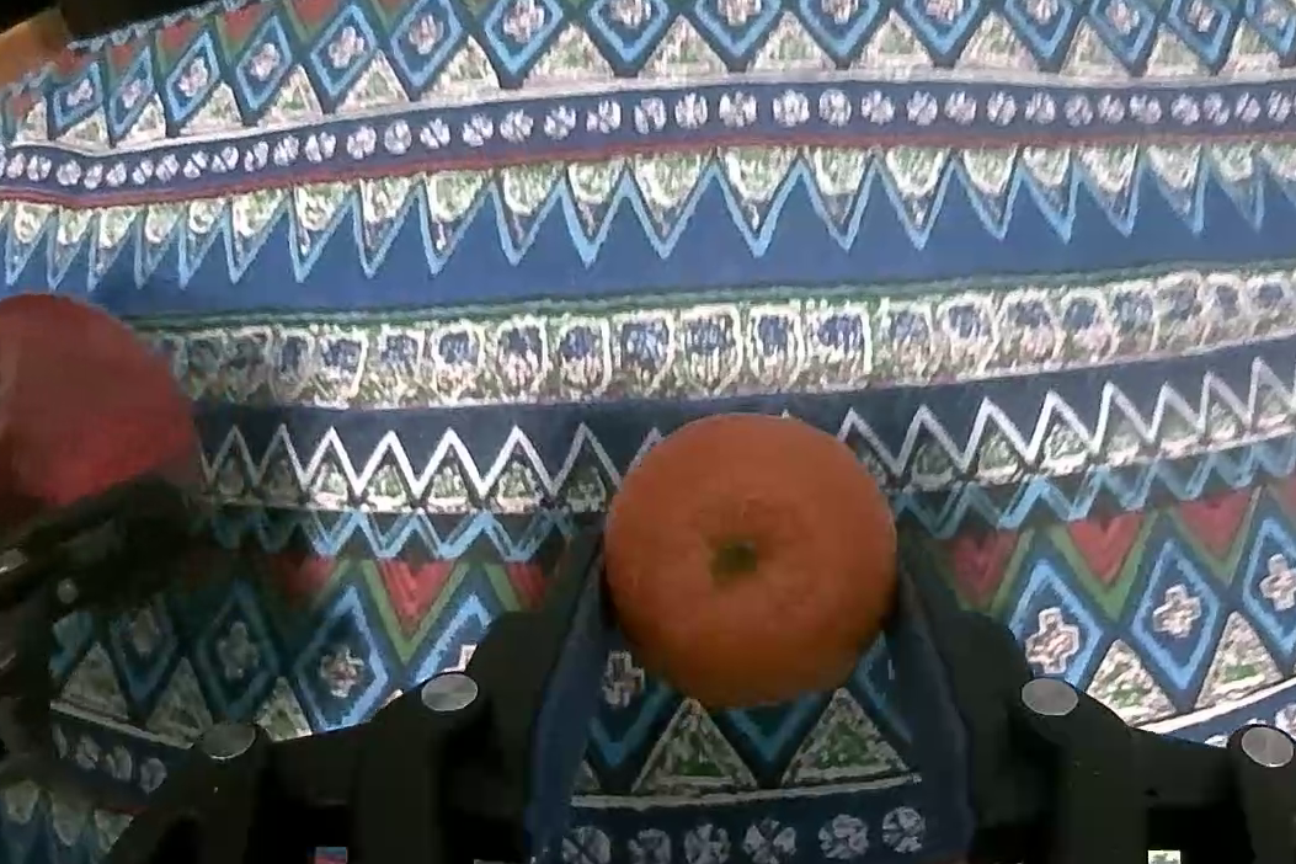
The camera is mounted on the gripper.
Please work out how wide the small round orange fruit @ 748,547 is.
[1] 63 millimeters [2] 38 millimeters
[2]
From the camera's point of view, is the small round orange fruit @ 748,547 or the blue patterned cloth farther away?
[1] the small round orange fruit [2] the blue patterned cloth
[2]
I want to know how far the blue patterned cloth @ 1041,219 is from the small round orange fruit @ 748,547.
[1] 172 millimeters [2] 318 millimeters
[1]
